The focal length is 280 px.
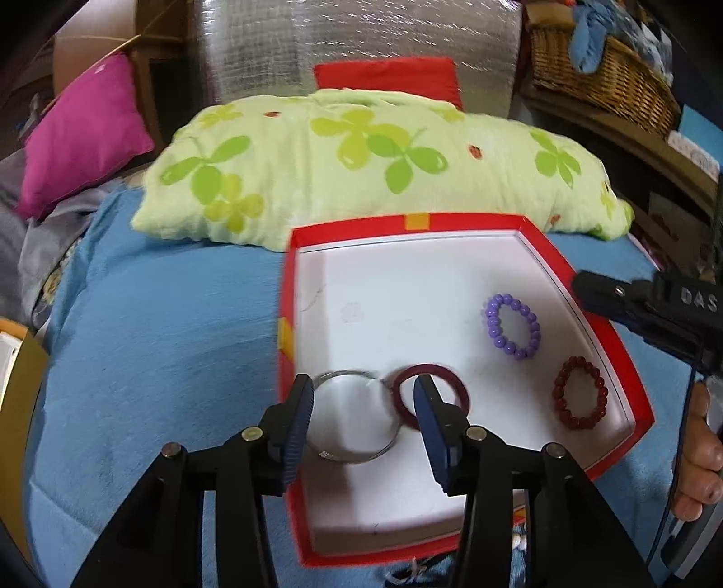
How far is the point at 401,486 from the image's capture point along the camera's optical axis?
135 mm

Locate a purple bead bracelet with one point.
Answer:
(514, 326)

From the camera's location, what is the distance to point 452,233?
11.03 inches

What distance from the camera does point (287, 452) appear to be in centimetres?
7.3

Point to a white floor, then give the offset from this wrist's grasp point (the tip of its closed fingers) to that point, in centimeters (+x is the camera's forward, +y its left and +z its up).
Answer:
(406,301), offset (9.3, -3.7, 4.2)

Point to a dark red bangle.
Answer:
(460, 392)

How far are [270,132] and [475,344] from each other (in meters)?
0.297

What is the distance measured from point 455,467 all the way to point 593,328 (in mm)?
227

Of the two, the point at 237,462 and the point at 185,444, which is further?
the point at 185,444

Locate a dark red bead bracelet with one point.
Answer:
(579,400)

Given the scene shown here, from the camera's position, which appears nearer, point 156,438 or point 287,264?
point 156,438

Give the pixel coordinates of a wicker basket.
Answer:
[605, 65]

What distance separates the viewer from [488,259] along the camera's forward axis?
25.8 cm

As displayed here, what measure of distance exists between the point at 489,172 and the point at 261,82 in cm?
75.6

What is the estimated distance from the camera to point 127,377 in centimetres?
17.6

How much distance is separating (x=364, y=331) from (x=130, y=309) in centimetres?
26.2

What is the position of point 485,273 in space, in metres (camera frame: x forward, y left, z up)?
(0.245, -0.118, 0.036)

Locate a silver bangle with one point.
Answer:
(327,454)

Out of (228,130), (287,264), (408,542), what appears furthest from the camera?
(228,130)

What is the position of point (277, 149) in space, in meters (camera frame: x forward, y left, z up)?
(0.250, 0.089, 0.172)

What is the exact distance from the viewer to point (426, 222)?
0.272 meters

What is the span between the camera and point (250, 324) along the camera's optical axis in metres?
0.218

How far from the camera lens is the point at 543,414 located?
155 mm
